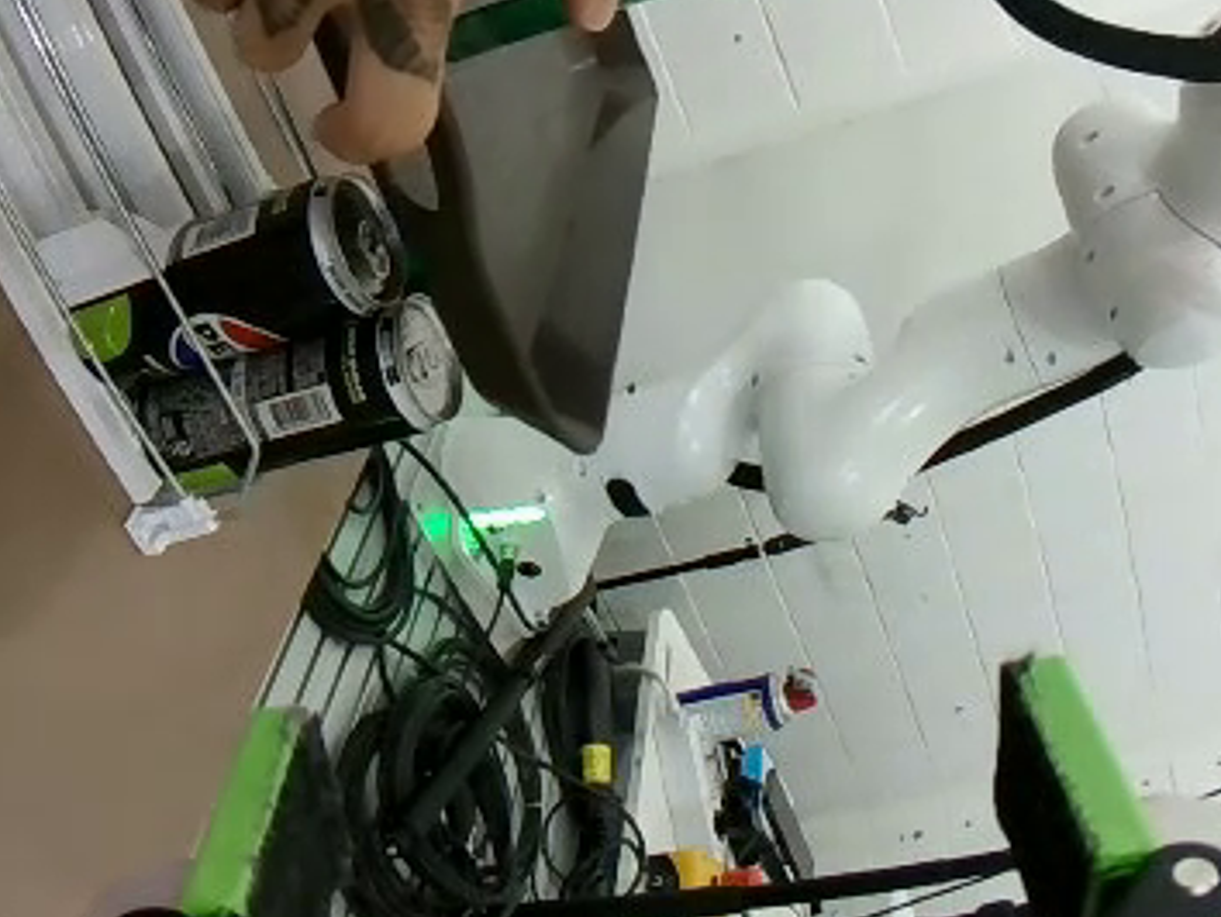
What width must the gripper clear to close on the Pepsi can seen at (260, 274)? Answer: Approximately 2.1in
